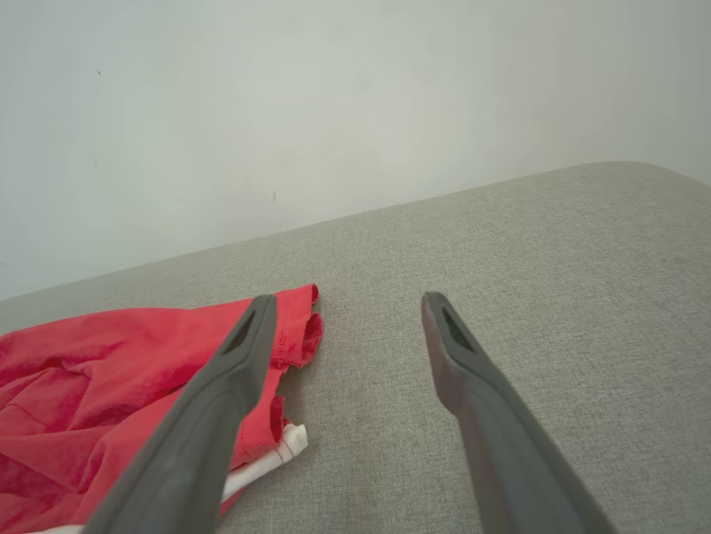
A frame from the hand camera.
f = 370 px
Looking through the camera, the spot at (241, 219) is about 64.8 cm away.
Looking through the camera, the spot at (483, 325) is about 22.9 cm away.
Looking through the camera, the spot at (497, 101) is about 54.8 cm away.
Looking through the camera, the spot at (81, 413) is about 20.9 cm away.
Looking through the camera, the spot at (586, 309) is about 22.4 cm away.
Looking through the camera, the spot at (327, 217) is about 64.7 cm away.
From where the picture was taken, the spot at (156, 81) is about 53.7 cm away.
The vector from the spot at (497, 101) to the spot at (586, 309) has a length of 43.5 cm.
